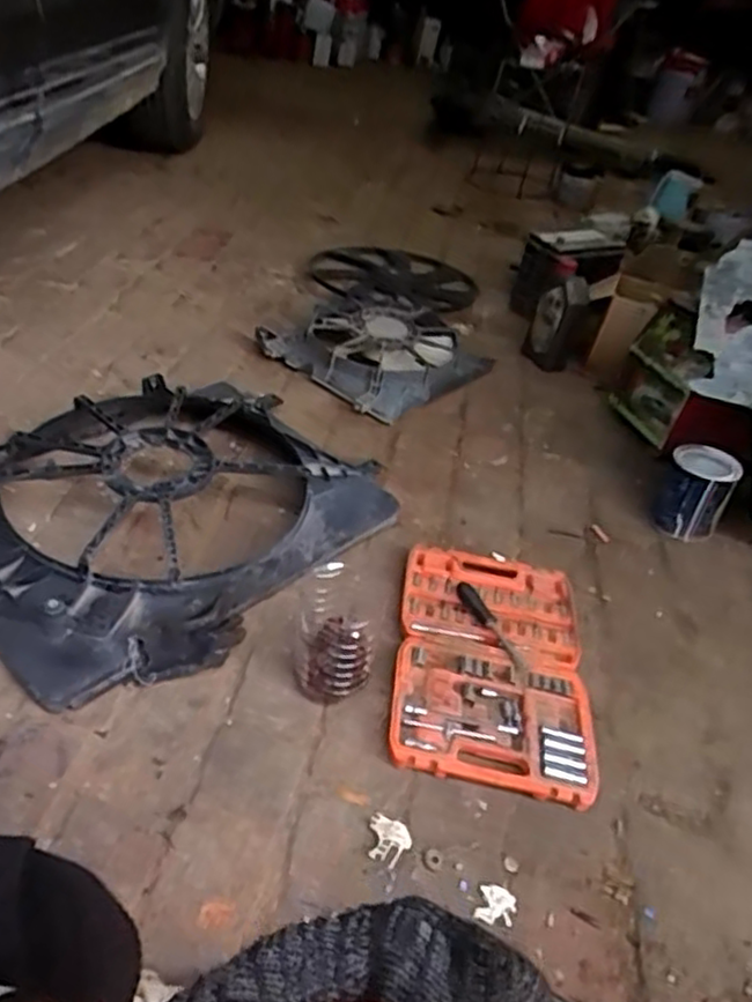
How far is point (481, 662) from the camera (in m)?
0.996
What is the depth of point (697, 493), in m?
1.212
